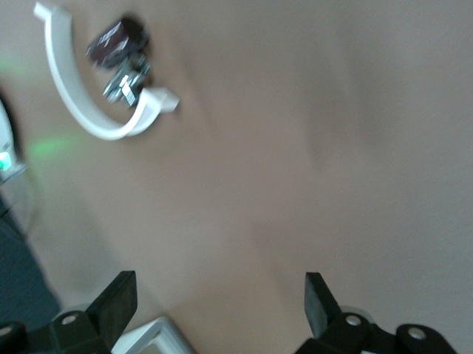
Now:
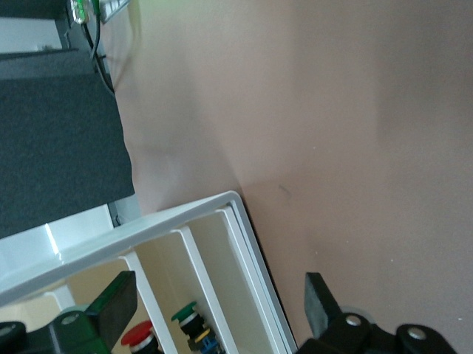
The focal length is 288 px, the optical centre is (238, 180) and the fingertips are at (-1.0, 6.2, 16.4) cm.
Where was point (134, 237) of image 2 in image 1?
out of view
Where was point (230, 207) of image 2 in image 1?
[162, 333]
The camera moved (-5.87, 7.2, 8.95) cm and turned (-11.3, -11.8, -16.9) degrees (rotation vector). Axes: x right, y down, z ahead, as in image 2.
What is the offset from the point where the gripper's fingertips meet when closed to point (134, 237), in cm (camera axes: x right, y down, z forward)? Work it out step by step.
In image 1: out of view, so can't triangulate
Estimated depth ≈ 29.3 cm
Right of the camera ≈ -10.7 cm
Down from the camera ≈ 5.9 cm
From the fingertips = (right, down, depth) - fingertips = (-10.7, 5.9, 29.3) - (-1.0, 6.2, 16.4) = (-9.7, -0.3, 12.9) cm
Between the fingers? no
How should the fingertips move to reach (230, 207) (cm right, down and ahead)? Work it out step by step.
In image 1: (162, 333)
Lens distortion: small
Corrected for the turn = (162, 333) rotated by (11.3, 11.8, 16.9) degrees = (197, 246)
Disparity in y = 246 - 207 = 39 px
Pixels from centre = 246 - 180 = 66 px
Depth = (focal length · move down - pixels from centre · move ahead) / disparity = (288 · 7.2 - 66 · 8.95) / 39 = (2073.6 - 590.7) / 39 = 1482.9 / 39 = 38.0 cm
Right of the camera = (x - centre x) · depth / focal length = (230 - 238) · 38.0 / 288 = -1.1 cm
Down from the camera = (y - centre y) · depth / focal length = (207 - 180) · 38.0 / 288 = 3.6 cm
From the fingertips = (right, down, depth) - fingertips = (-1.1, 3.6, 38.0) - (-1.0, 6.2, 16.4) = (-0.1, -2.6, 21.6) cm
Between the fingers? no
